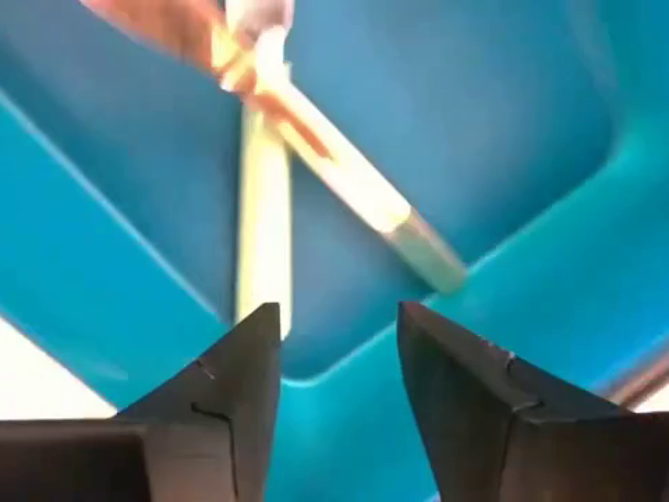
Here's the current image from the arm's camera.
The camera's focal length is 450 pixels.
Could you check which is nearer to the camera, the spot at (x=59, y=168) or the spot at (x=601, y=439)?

The spot at (x=601, y=439), by the look of it.

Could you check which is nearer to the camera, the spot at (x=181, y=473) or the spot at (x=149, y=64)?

The spot at (x=181, y=473), by the look of it.

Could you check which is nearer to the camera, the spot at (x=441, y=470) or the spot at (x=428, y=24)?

The spot at (x=441, y=470), by the look of it.

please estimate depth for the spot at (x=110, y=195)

About 0.141 metres from the camera.

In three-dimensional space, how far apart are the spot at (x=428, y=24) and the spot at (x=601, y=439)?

Approximately 0.133 metres.

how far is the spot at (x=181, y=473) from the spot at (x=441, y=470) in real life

I'd say 0.061 metres.

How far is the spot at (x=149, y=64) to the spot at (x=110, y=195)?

~0.043 metres

